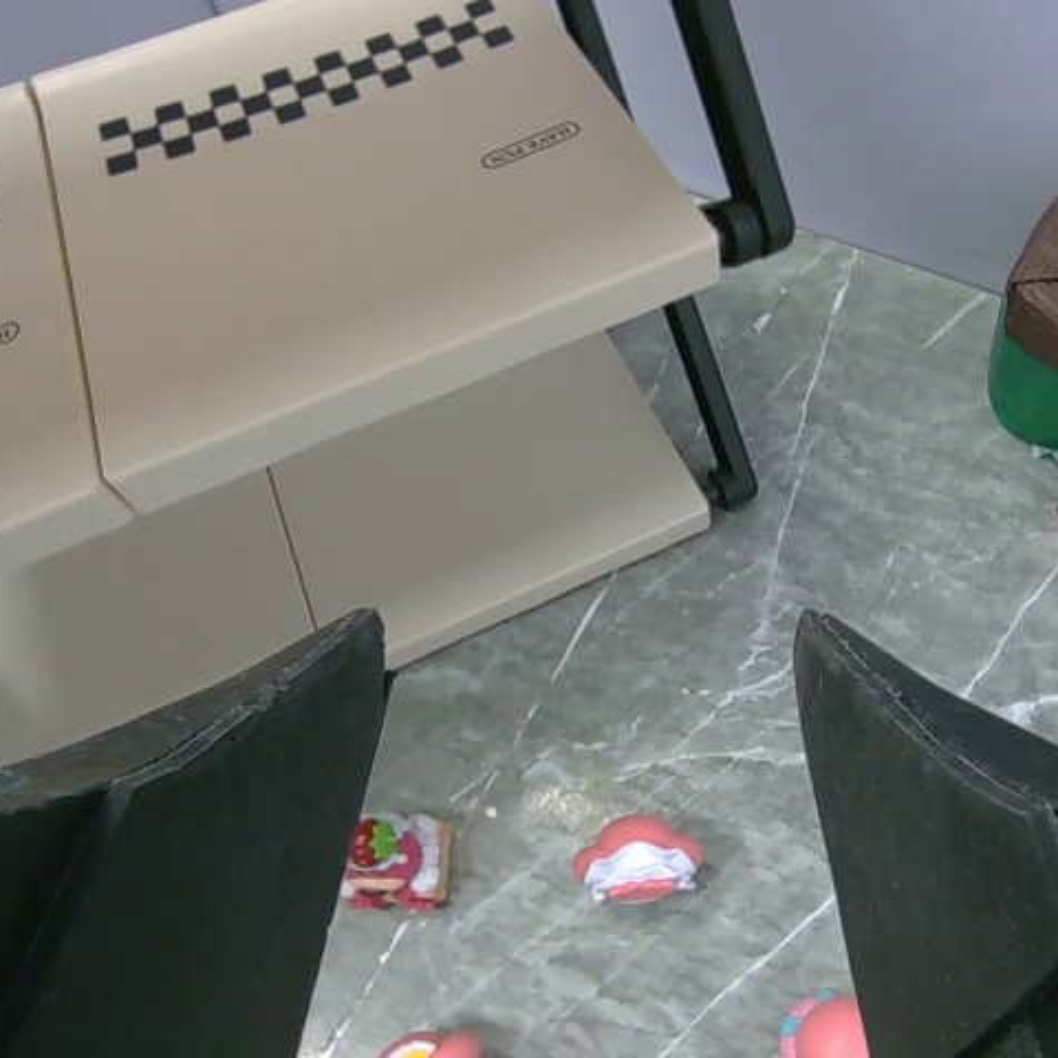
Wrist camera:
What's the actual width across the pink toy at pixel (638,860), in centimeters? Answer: 3.7 centimeters
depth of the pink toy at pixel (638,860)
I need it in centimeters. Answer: 38.2 centimeters
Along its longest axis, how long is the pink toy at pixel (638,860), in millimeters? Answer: 58 millimeters
